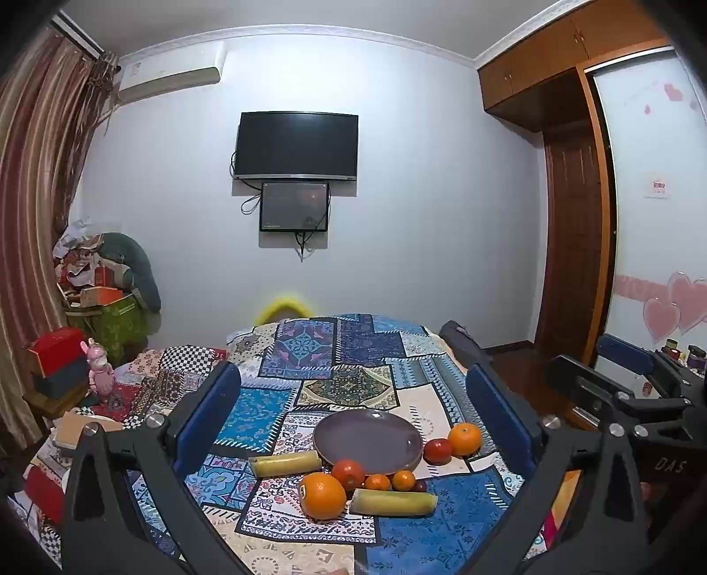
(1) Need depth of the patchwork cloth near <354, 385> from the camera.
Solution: roughly 644 millimetres
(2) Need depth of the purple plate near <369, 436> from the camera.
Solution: roughly 448 millimetres
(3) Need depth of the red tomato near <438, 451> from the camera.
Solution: roughly 371 millimetres
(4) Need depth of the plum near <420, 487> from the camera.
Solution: roughly 306 millimetres
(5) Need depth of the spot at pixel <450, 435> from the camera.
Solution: roughly 408 millimetres
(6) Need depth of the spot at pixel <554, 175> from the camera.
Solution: roughly 1729 millimetres
